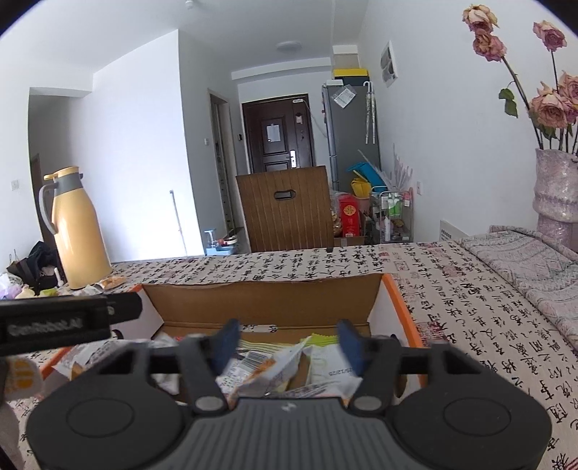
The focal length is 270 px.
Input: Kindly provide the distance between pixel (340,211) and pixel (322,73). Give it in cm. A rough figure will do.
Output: 344 centimetres or so.
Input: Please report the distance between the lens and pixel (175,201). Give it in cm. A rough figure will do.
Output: Pixel (175,201) sits about 261 centimetres away.
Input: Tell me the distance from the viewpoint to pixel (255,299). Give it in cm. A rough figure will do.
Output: 32 centimetres, roughly.
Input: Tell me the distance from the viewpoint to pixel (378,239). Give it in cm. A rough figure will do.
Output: That's 191 centimetres.
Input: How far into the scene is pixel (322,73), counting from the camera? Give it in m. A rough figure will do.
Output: About 3.70 metres.
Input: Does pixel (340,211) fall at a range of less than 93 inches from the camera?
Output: Yes
